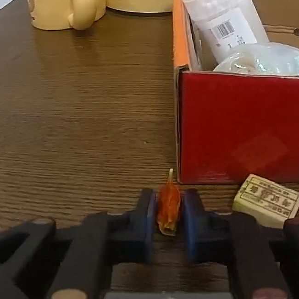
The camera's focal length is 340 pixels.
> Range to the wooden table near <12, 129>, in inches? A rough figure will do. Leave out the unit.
9
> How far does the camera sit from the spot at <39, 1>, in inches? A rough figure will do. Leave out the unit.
14
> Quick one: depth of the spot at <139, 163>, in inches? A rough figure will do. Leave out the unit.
8
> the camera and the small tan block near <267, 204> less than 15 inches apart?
Yes.
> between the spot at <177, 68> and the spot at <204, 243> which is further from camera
spot at <177, 68>
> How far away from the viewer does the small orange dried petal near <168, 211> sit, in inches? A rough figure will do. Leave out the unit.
6
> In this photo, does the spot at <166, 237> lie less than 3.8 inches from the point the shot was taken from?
No.
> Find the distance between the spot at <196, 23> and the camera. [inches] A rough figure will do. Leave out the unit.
9
